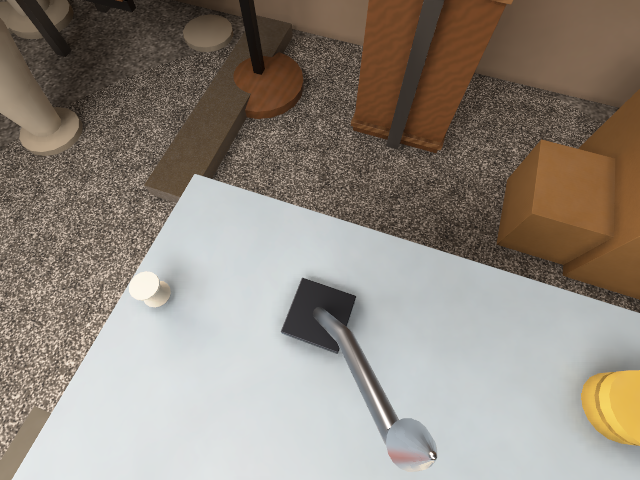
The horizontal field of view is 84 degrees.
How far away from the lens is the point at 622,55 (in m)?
1.617

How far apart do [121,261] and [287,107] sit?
3.467 feet

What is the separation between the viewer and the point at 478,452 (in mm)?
529

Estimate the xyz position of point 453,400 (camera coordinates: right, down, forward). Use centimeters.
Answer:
(20.9, 25.1, 55.7)

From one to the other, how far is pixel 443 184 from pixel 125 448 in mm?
1512

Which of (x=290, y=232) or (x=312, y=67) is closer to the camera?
(x=290, y=232)

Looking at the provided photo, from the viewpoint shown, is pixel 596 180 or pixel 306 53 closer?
pixel 596 180

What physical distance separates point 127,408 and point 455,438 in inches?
19.85

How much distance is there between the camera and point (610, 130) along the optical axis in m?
1.451

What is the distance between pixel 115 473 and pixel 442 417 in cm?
49.1

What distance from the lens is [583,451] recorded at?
52.9 cm

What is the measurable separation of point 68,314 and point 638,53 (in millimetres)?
2662

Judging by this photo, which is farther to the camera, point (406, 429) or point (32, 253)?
point (32, 253)

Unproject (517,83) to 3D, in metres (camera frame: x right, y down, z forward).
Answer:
(1.054, -0.835, 1.900)

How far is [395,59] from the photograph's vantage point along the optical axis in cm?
134.9

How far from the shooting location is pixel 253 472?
20.40 inches

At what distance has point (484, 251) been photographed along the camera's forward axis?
1.503 metres

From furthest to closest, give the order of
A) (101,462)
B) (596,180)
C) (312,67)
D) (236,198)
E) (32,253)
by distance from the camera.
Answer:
1. (312,67)
2. (32,253)
3. (596,180)
4. (236,198)
5. (101,462)

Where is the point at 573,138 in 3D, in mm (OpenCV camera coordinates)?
(1245, -498, 1749)

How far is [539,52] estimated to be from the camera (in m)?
1.726

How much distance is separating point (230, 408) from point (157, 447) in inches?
4.57

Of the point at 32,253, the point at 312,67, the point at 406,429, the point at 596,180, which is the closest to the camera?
the point at 406,429

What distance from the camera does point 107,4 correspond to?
4.256 ft
